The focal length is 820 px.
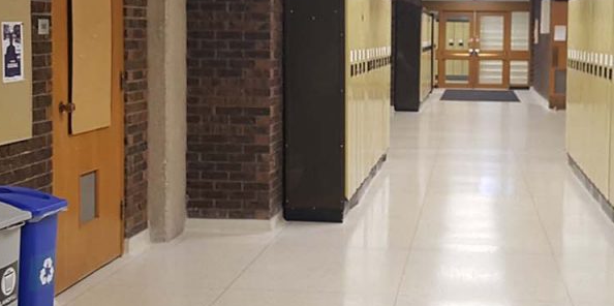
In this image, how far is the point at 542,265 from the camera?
514cm

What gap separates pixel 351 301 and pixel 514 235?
1881 mm

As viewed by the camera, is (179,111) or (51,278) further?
(179,111)

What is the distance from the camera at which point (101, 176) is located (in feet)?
17.3

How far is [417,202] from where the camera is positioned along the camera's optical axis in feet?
23.5

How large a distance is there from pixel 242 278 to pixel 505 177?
412cm

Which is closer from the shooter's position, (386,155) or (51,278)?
(51,278)

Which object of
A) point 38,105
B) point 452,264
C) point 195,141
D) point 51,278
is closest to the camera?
point 51,278

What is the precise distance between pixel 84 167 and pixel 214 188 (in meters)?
1.33

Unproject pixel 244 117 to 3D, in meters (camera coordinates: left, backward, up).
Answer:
(0.44, -6.08, 0.26)

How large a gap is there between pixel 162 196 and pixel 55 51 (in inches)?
63.3

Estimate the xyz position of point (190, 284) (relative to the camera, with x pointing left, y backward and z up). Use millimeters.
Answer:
(654, -4960, -755)

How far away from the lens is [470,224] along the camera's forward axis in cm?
626

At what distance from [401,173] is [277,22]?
3031 millimetres

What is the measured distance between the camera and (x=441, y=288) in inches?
185

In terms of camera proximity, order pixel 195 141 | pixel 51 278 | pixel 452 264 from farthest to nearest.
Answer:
pixel 195 141, pixel 452 264, pixel 51 278

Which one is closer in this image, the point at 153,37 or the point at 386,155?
the point at 153,37

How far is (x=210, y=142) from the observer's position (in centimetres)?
617

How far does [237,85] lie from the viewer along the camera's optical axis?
6.07m

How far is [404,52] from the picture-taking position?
1510 cm

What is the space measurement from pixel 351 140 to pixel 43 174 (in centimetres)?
280

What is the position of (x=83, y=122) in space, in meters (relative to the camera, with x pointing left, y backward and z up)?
(1.26, -4.93, 0.18)

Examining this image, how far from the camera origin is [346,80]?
6.40 meters
